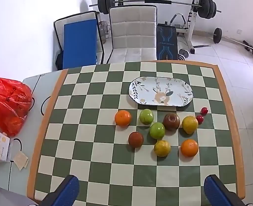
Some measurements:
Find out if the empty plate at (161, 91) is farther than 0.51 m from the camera yes
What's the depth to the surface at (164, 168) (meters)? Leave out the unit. 0.475
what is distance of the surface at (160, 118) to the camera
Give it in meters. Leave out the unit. 0.590
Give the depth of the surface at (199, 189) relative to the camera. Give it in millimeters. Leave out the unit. 414
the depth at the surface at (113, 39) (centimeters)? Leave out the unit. 133.4
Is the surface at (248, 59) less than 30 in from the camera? no
